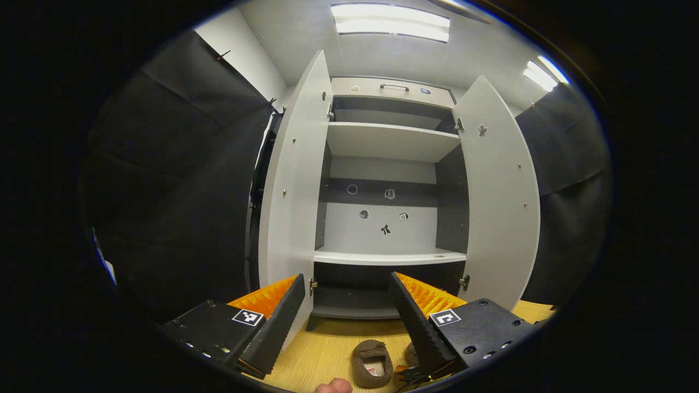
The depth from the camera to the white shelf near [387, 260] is 0.43 meters.
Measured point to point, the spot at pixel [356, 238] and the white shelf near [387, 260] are 0.27 meters apart.
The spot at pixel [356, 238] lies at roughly 0.69 meters from the camera.
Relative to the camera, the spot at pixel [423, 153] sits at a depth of 0.63 meters.
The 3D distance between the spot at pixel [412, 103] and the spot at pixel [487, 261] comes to 0.62 meters.
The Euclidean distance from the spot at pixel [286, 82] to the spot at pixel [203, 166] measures 2.27 meters.
